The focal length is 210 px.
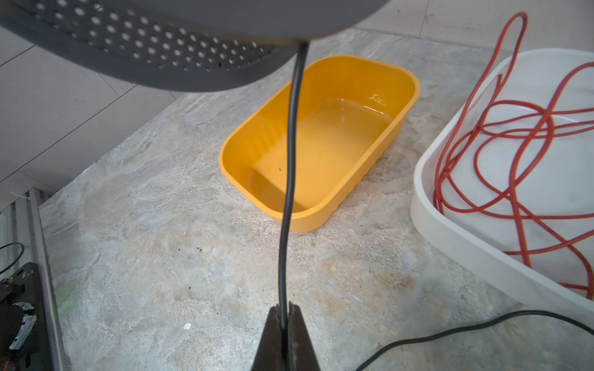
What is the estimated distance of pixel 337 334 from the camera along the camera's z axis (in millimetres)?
199

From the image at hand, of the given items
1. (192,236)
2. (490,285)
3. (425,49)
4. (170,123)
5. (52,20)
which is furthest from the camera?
(170,123)

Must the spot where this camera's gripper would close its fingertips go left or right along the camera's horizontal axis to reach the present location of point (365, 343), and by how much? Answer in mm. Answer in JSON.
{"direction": "right", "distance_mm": 74}

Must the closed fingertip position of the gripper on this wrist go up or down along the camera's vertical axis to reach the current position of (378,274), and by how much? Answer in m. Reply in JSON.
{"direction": "down", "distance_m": 0.022}

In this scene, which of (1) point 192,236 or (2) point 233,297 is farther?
(1) point 192,236

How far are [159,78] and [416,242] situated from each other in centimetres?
25.2

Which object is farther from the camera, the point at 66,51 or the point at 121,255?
the point at 121,255

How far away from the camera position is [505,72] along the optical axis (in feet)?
0.754

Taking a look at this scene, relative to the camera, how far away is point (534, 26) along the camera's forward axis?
1.037 ft

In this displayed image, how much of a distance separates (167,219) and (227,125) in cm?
19.0

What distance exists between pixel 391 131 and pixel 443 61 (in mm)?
241

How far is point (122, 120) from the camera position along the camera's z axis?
49.3 centimetres

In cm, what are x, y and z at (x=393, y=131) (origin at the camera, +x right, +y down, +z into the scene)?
(12.4, -7.3, 23.9)

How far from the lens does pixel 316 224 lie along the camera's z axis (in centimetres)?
23.6

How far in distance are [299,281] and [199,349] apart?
0.406ft

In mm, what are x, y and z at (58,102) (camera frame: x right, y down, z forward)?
(-446, -180, 409)

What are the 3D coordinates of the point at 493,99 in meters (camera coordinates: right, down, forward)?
(0.239, -0.108, 0.240)

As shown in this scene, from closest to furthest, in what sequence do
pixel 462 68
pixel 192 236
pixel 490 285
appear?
pixel 490 285
pixel 192 236
pixel 462 68

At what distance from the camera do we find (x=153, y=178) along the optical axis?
1.220 feet

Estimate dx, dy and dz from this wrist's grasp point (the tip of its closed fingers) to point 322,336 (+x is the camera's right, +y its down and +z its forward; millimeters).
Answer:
(36, 73, 107)

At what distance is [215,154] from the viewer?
0.364 metres

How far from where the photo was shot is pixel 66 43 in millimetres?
73

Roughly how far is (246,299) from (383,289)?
0.477 ft

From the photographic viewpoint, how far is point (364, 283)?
215 mm

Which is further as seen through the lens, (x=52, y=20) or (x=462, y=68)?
(x=462, y=68)

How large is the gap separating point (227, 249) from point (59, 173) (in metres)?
0.478

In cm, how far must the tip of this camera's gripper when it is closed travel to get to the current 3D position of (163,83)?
11.2
